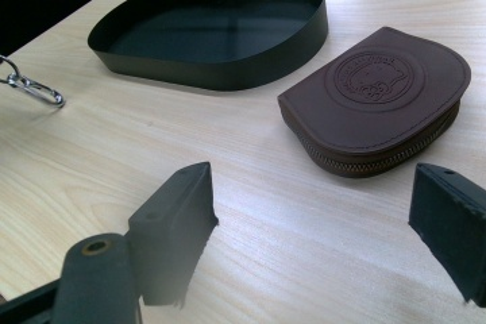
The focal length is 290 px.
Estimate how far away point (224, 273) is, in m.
0.158
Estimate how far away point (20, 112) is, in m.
0.329
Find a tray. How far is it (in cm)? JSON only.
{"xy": [215, 45], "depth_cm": 31.1}
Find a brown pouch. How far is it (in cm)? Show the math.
Position in the image: (369, 111)
Opposite edges: (307, 150), (455, 53)
Size in the image = sqrt((455 - 307)^2 + (150 - 53)^2) = 177 px
Real size: about 10.8 cm
Depth = focal length * real size / size in the image = 290 * 10.8 / 177 = 17.7 cm
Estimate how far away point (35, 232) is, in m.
0.208
